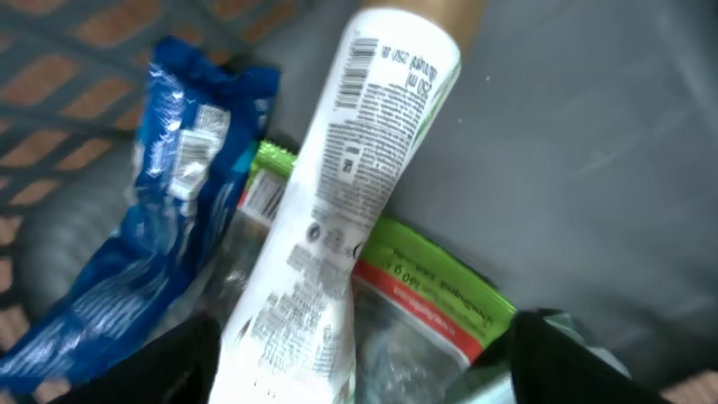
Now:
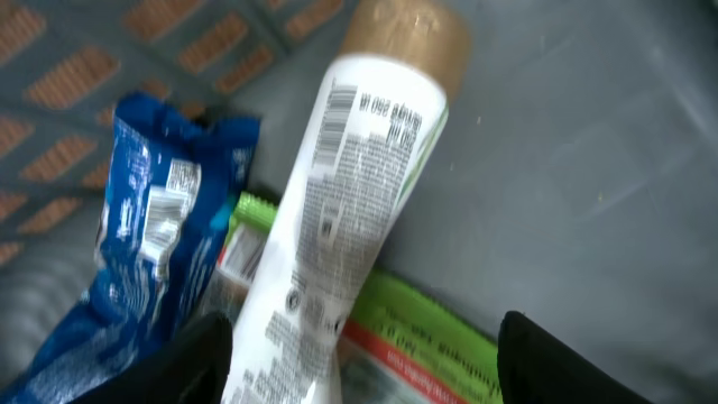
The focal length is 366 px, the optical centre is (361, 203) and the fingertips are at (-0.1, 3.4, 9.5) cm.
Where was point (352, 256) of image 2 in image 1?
[371, 188]
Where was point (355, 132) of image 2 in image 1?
[376, 78]
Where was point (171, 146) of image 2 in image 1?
[200, 90]
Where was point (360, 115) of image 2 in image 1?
[382, 61]
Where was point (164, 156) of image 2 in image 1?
[194, 99]
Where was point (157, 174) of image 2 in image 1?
[188, 116]
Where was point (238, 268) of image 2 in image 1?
[259, 209]
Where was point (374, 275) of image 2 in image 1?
[383, 218]
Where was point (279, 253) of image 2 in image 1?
[301, 190]
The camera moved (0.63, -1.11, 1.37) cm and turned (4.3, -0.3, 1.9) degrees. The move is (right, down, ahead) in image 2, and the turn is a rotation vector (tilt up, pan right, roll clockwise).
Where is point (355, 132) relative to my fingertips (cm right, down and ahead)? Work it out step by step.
Match in image 1: (376, 78)
Lens distortion: small
Without the rotation = (376, 78) rotated by (-4.3, 0.3, -1.9) degrees = (374, 107)
Parallax in y = 107 - 132 = -25 px
Pixels from centre = 107 - 203 = -96 px
Depth = (focal length · move down - pixels from centre · move ahead) / parallax = (366 · (-1.11) - (-96) · 1.37) / (-25) = (-406.26 - (-131.52)) / (-25) = -274.74 / (-25) = 11.0 cm
Right of the camera = (x - centre x) · depth / focal length = (355 - 361) · 11.0 / 366 = -0.2 cm
Down from the camera = (y - centre y) · depth / focal length = (132 - 203) · 11.0 / 366 = -2.1 cm
From the fingertips = (right, down, depth) - fingertips = (-0.2, -2.1, 11.0) - (-0.1, 3.4, 9.5) = (-0.1, -5.5, 1.5) cm
Is that point where the fingertips would close? no
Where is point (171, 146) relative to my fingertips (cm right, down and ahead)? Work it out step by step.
Match in image 1: (200, 90)
Lens distortion: small
Without the rotation = (200, 90) rotated by (-4.3, 0.3, -1.9) degrees = (202, 125)
Parallax in x = 202 - 171 = 31 px
Pixels from centre = 202 - 361 = -159 px
Depth = (focal length · move right - pixels from centre · move ahead) / parallax = (366 · 0.63 - (-159) · 1.37) / 31 = (230.58 - (-217.83)) / 31 = 448.41 / 31 = 14.5 cm
Right of the camera = (x - centre x) · depth / focal length = (171 - 361) · 14.5 / 366 = -7.5 cm
Down from the camera = (y - centre y) · depth / focal length = (146 - 203) · 14.5 / 366 = -2.3 cm
From the fingertips = (right, down, depth) - fingertips = (-7.5, -2.3, 14.5) - (-0.1, 3.4, 9.5) = (-7.4, -5.7, 5.0) cm
Is that point where the fingertips would close? no
